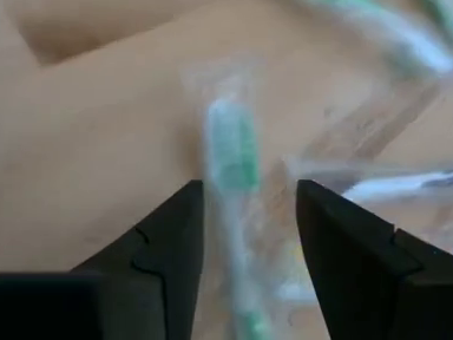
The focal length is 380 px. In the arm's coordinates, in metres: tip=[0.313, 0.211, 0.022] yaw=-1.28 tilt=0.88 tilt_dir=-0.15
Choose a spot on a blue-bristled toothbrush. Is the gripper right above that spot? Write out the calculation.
Blue-bristled toothbrush: at (230, 145)
Spot straight below the gripper: (213, 208)
Gap right in the image ≈ 0.006 m
Gap up in the image ≈ 0.023 m
Image right, in the arm's axes = (cos(yaw), sin(yaw)) = (cos(-1.28), sin(-1.28)) = (0.287, -0.958)
Image up, in the arm's axes = (-sin(yaw), cos(yaw)) = (0.958, 0.287)
Move = gap right × image right + gap up × image up = 0.006 × (0.287, -0.958) + 0.023 × (0.958, 0.287) = (0.024, 0.001) m
Target = tip + move = (0.313, 0.211) + (0.024, 0.001) = (0.337, 0.212) m
Distance to move = √(0.024² + 0.001²) = 0.024 m
Lined up (within 0.02 m)? 0.024 ≥ 0.02, so no
